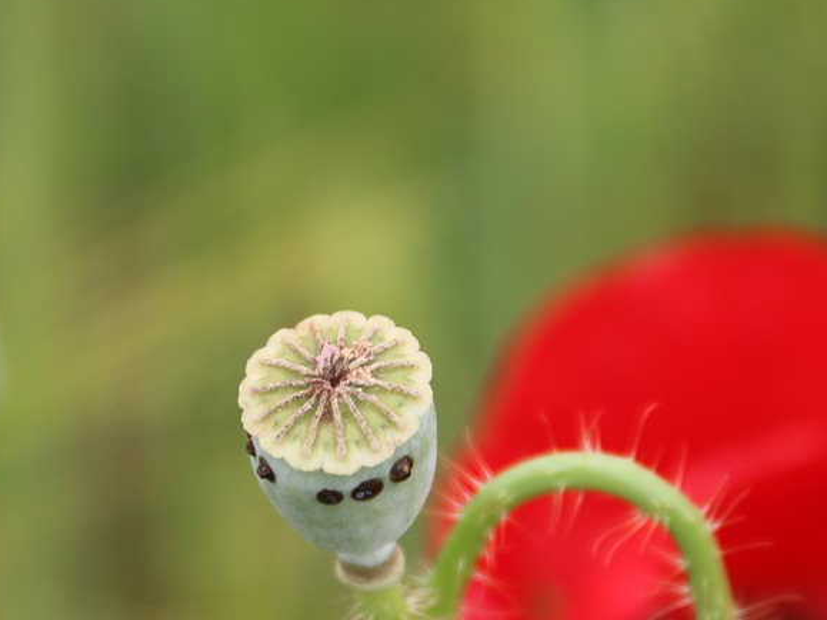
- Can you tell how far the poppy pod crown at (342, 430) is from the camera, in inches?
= 5.8
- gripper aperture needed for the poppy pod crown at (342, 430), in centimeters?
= 0.9
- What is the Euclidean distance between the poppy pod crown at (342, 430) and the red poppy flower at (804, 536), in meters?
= 0.075
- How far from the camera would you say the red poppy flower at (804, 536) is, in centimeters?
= 21.4
